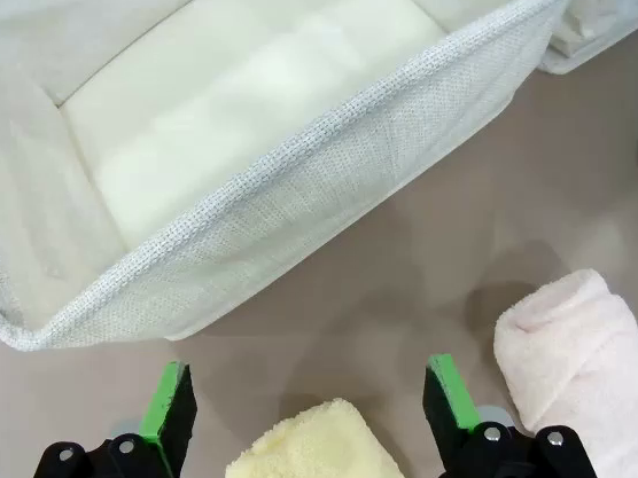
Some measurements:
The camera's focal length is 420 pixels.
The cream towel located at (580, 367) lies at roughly 16.0 centimeters from the camera.
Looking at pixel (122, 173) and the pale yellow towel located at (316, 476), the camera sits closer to the pale yellow towel located at (316, 476).
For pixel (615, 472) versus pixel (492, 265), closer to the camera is pixel (615, 472).
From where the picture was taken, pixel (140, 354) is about 24.6 centimeters away.
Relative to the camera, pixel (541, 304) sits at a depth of 19.0 centimeters.
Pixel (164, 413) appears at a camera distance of 10.3 centimeters.
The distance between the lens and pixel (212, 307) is 20.4 centimeters.
